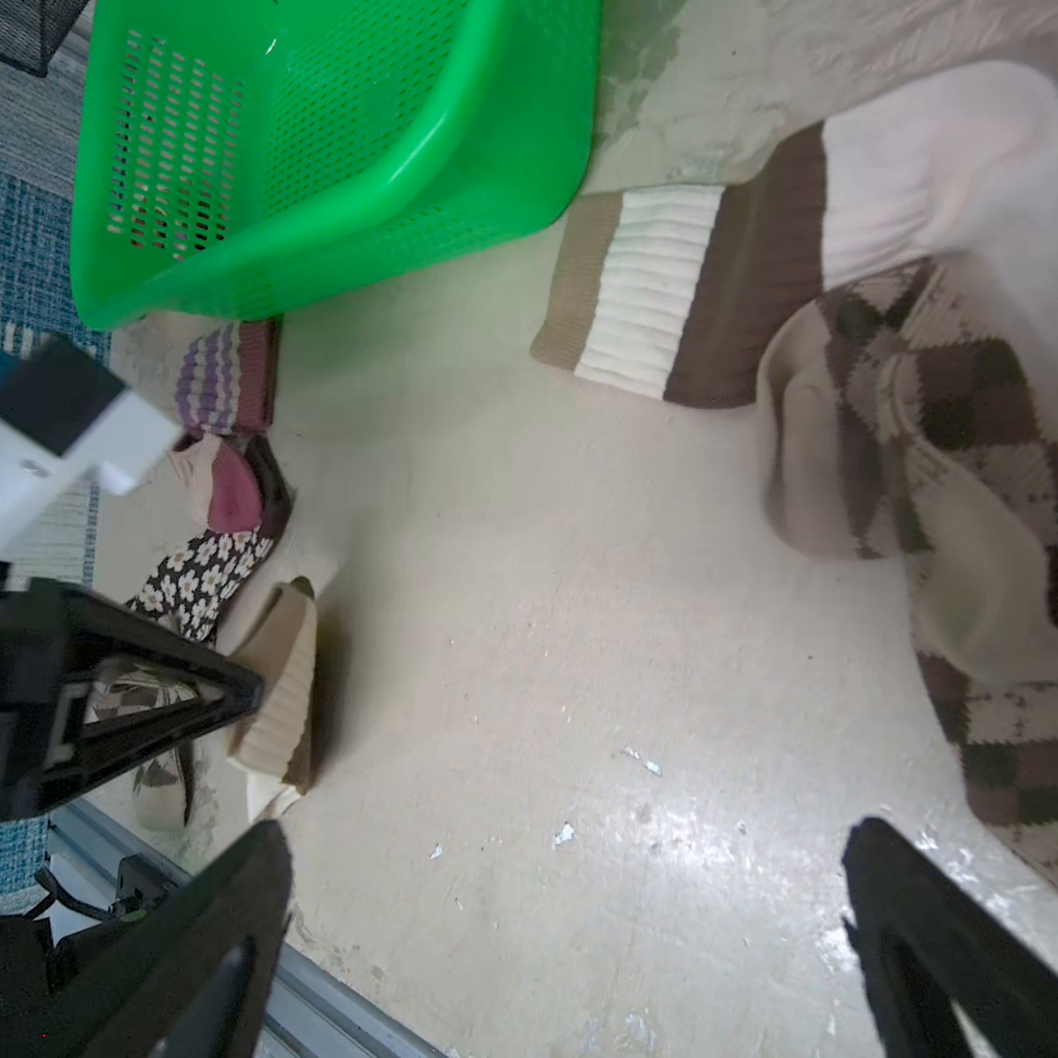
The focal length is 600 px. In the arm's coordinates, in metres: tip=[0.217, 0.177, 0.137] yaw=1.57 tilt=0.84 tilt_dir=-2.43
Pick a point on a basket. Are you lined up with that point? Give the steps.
Basket: at (322, 145)
Where the gripper would land if lowered straight down: (797, 737)
Gap right in the picture ≈ -0.284 m
Gap up in the picture ≈ 0.320 m
Picture right, in the arm's axes = (cos(yaw), sin(yaw)) = (cos(1.57), sin(1.57)) = (0.001, 1.000)
Picture up, in the arm's axes = (-sin(yaw), cos(yaw)) = (-1.000, 0.001)
Move = gap right × picture right + gap up × picture up = -0.284 × (0.001, 1.000) + 0.320 × (-1.000, 0.001) = (-0.320, -0.284) m
Goal = tip + move = (0.217, 0.177) + (-0.320, -0.284) = (-0.103, -0.107) m
Distance to move = √((-0.320)² + (-0.284)²) = 0.428 m
Lined up (within 0.02 m)? 0.428 ≥ 0.02, so no
